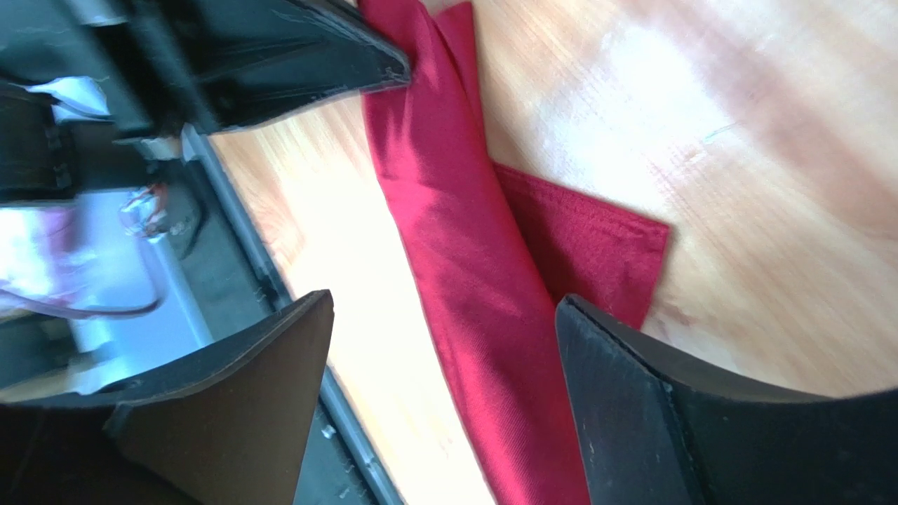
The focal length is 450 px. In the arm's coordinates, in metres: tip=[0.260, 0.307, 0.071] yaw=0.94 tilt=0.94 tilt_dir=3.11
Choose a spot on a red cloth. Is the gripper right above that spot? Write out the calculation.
Red cloth: pixel (513, 240)
Going straight down, the gripper lands at: (480, 289)
Offset right in the image ≈ 0.008 m
Offset up in the image ≈ 0.017 m
Image right, in the arm's axes = (cos(yaw), sin(yaw)) = (cos(0.94), sin(0.94)) = (0.590, 0.808)
Image up, in the arm's axes = (-sin(yaw), cos(yaw)) = (-0.808, 0.590)
Move = offset right * image right + offset up * image up = 0.008 * (0.590, 0.808) + 0.017 * (-0.808, 0.590) = (-0.009, 0.016) m
Target = tip + move = (0.260, 0.307) + (-0.009, 0.016) = (0.251, 0.323) m
Length of the move = sqrt((-0.009)^2 + 0.016^2) = 0.018 m
Lined up (within 0.02 m)? 0.018 < 0.02, so yes
